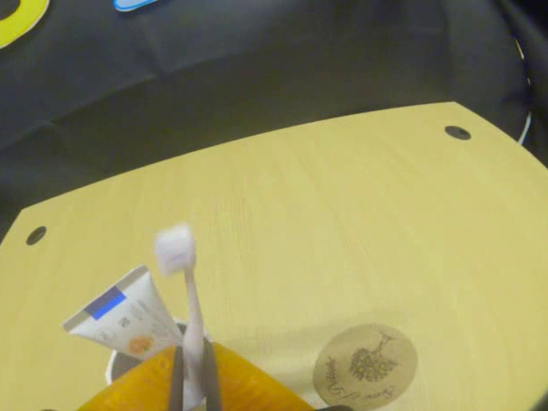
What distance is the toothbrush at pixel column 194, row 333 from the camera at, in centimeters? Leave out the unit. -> 13.0
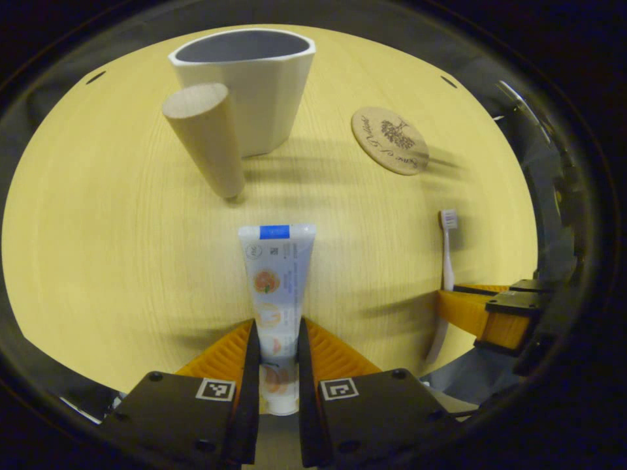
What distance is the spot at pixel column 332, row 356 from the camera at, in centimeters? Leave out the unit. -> 9.4
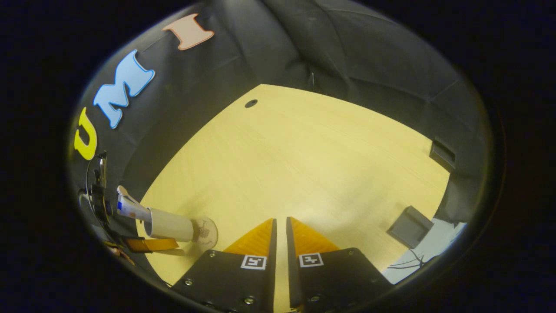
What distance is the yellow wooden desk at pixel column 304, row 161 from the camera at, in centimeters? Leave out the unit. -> 26.8
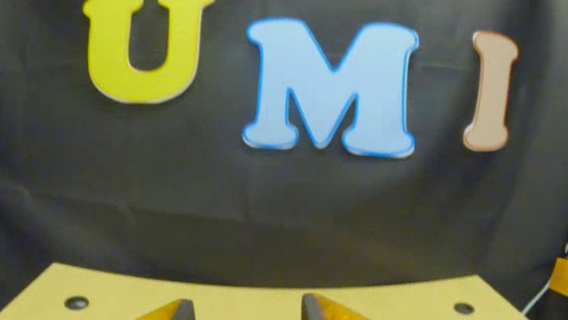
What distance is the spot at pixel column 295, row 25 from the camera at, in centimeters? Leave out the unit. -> 55.1
